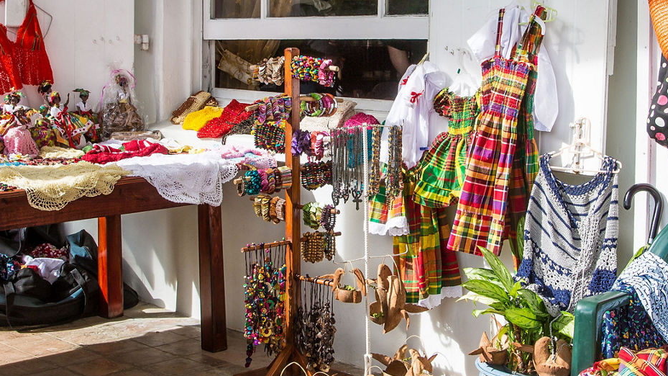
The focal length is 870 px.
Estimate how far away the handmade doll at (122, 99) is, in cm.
503.9
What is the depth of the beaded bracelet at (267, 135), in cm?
393.4
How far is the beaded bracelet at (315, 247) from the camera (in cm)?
388.1
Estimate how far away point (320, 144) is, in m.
3.902
